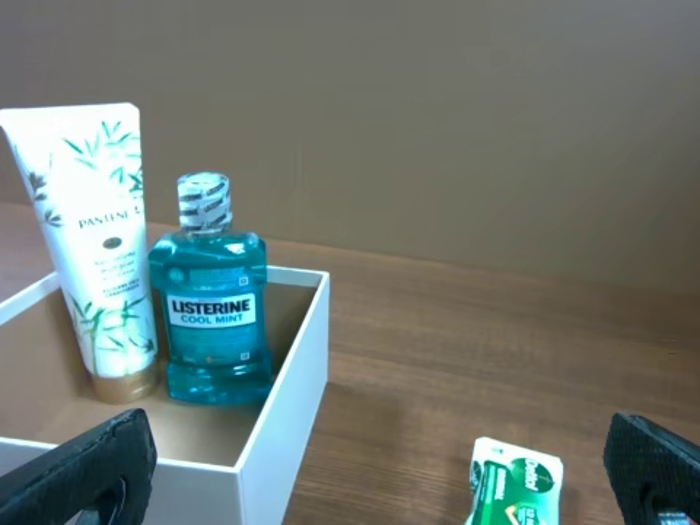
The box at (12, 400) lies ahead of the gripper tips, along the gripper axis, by 16.1 cm.
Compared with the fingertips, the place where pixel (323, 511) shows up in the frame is lower.
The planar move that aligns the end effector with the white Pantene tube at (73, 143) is 19.2 cm left and 1.9 cm up.
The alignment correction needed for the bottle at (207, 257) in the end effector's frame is 12.0 cm left and 5.3 cm down.
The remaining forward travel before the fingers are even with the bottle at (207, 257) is 20.4 cm.
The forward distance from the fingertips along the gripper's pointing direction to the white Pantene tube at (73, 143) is 21.1 cm.
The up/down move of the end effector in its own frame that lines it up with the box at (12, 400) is 13.4 cm down.
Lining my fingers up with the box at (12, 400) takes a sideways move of 24.3 cm left.
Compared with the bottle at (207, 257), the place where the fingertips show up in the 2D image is lower.
